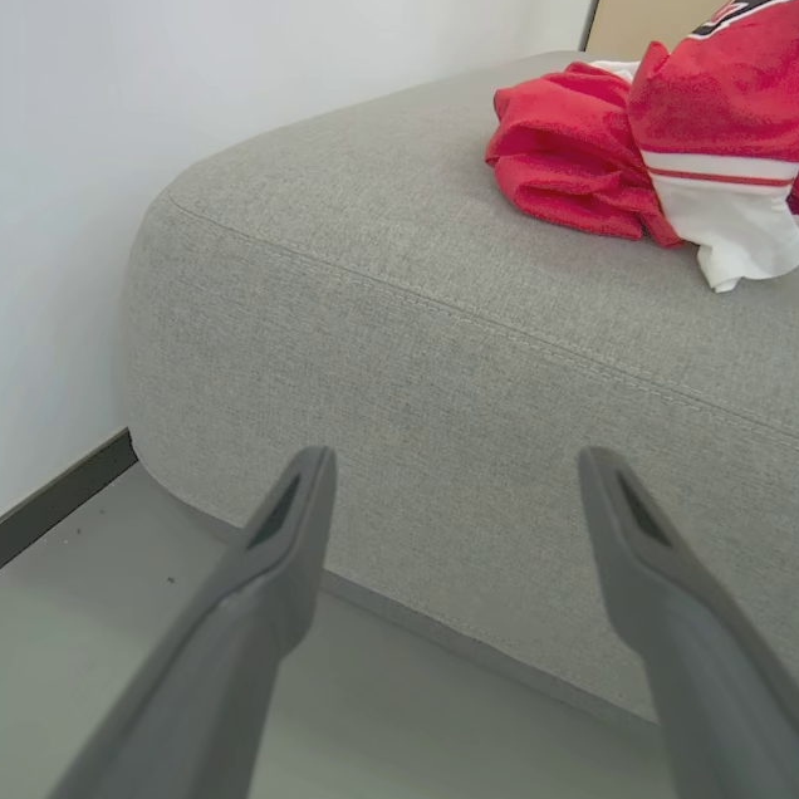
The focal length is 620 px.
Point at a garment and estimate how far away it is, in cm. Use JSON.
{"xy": [712, 127], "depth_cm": 28.8}
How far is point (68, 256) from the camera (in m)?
0.44
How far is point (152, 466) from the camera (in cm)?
43.1
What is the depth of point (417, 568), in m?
0.38
